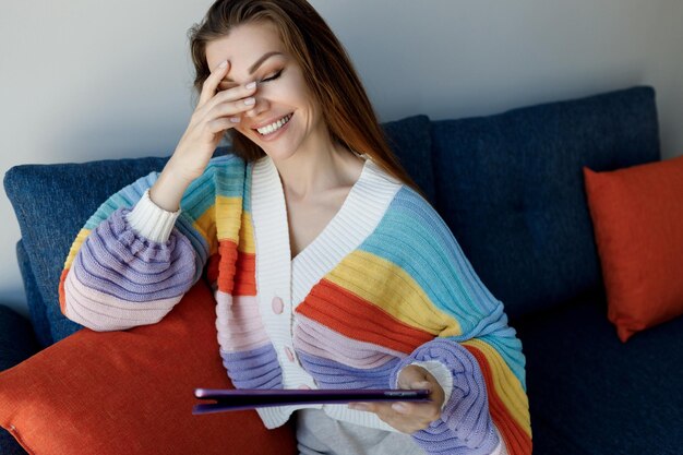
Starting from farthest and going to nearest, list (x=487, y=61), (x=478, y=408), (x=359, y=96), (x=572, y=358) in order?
(x=487, y=61)
(x=572, y=358)
(x=359, y=96)
(x=478, y=408)

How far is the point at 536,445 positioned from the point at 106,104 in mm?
1192

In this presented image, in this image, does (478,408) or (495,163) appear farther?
(495,163)

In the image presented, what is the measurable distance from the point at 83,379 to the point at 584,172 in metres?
1.42

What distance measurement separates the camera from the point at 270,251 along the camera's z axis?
1.24m

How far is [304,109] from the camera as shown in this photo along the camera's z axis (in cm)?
117

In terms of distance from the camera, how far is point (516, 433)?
1.11 metres

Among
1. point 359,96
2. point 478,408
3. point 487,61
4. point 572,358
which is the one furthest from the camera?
point 487,61

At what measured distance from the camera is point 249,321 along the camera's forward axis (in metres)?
1.25

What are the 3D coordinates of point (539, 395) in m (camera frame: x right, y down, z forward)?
(0.47, 0.39, 1.62)

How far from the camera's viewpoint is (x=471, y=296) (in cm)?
118

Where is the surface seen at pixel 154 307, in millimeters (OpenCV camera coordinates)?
(-317, 135, 1168)

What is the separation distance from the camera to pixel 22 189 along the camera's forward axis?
50.4 inches

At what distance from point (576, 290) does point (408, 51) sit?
81 centimetres

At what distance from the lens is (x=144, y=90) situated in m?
1.56

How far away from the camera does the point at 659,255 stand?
181 cm

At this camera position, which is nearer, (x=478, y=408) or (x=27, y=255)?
(x=478, y=408)

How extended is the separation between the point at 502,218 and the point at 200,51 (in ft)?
3.07

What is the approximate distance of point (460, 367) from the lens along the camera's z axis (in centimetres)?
103

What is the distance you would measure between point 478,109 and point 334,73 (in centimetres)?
99

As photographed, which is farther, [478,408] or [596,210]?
[596,210]

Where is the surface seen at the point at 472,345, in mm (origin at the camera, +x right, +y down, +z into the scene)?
(212, 190, 1115)

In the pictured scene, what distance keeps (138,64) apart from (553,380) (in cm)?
121
